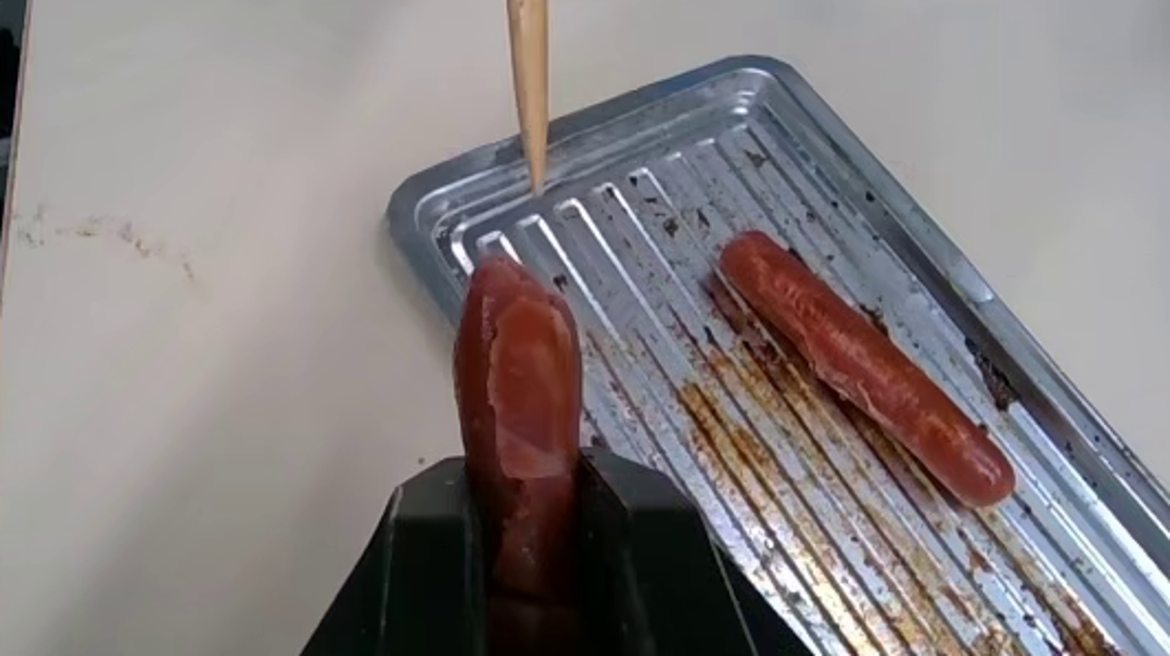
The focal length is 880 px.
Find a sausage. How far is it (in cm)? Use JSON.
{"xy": [851, 353], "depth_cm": 21.8}
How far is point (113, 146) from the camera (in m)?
0.243
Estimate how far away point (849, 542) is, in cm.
21.4
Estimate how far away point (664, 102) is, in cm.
25.5
